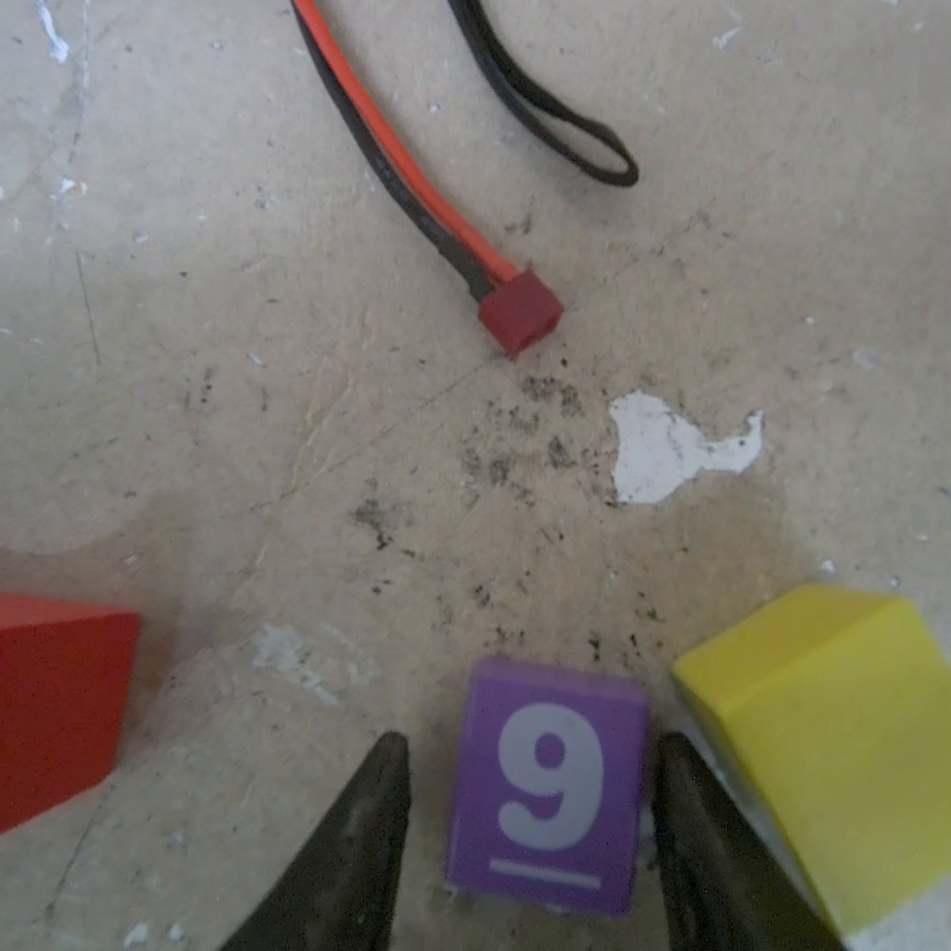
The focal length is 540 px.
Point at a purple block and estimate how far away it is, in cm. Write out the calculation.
Location: (552, 747)
Endpoints: (458, 775), (640, 797)
Span in the image = sqrt((640 - 458)**2 + (797 - 775)**2) = 183 px
Real span ~ 2.9 cm
Depth = focal length * real span / span in the image = 540 * 2.9 / 183 = 8.6 cm
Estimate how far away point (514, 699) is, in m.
0.087
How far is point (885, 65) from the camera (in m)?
0.118
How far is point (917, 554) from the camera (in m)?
0.102
